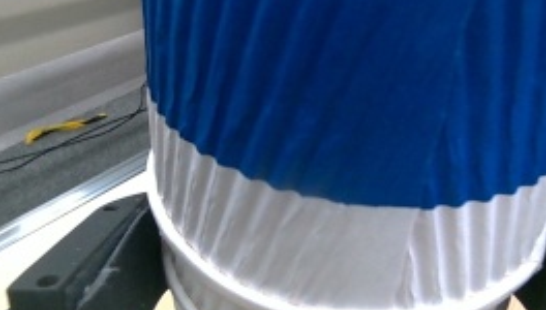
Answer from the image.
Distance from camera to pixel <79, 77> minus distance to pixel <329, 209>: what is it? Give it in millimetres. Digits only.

1780

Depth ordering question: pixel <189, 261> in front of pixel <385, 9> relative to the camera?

no

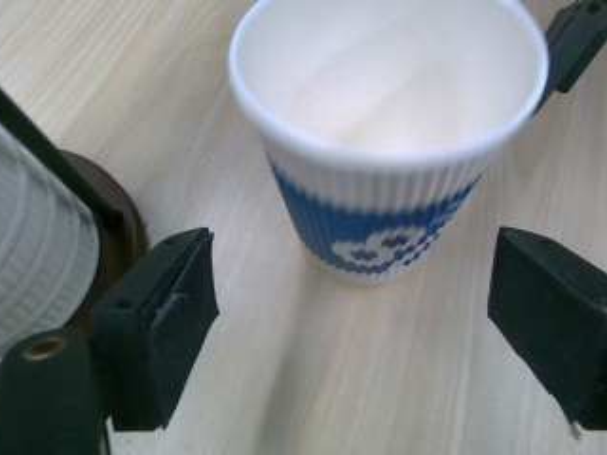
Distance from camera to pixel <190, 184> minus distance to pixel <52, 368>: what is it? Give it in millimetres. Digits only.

133

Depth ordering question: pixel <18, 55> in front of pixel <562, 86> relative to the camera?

no

